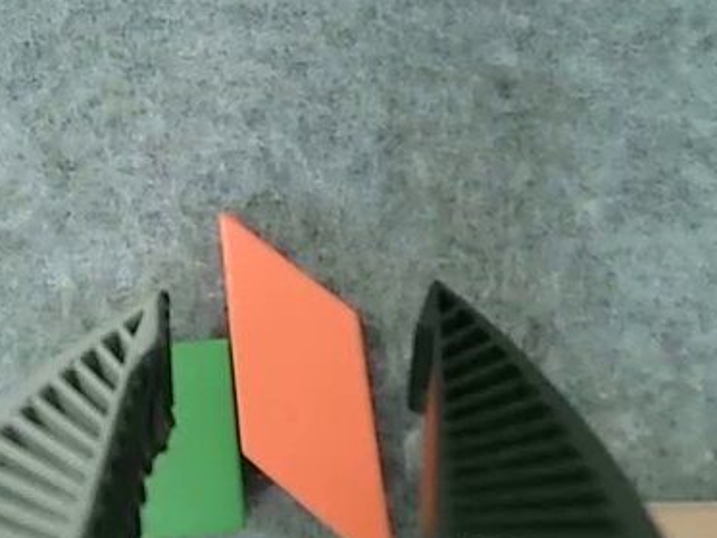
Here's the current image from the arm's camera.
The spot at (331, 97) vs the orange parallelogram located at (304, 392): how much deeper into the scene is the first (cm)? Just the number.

2.6

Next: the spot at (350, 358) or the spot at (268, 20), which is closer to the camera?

spot at (350, 358)

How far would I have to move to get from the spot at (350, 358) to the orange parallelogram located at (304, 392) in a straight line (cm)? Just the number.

1.1

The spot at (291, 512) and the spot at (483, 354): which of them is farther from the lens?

spot at (291, 512)

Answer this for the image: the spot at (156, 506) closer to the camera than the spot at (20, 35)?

yes

